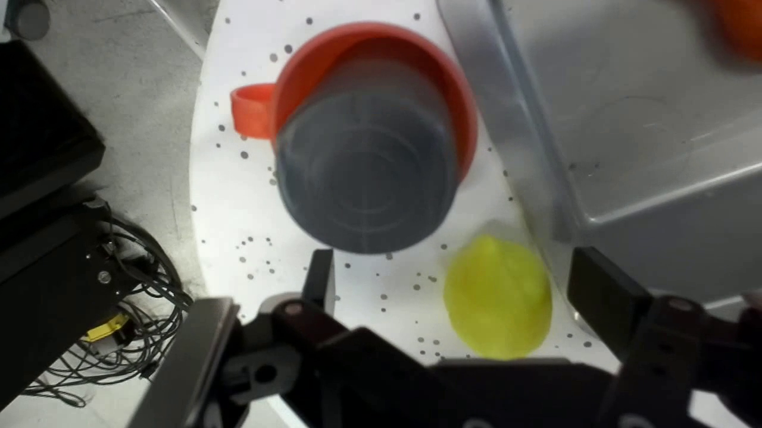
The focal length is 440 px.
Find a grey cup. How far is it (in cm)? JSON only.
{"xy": [366, 178], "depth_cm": 9.8}
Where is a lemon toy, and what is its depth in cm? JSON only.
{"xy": [499, 297], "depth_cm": 14.9}
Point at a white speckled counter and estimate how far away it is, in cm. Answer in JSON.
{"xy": [249, 261], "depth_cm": 20.0}
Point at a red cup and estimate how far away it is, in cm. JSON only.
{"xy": [253, 113], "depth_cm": 13.2}
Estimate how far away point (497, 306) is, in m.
0.149
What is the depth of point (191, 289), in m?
0.987
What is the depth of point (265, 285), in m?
0.204
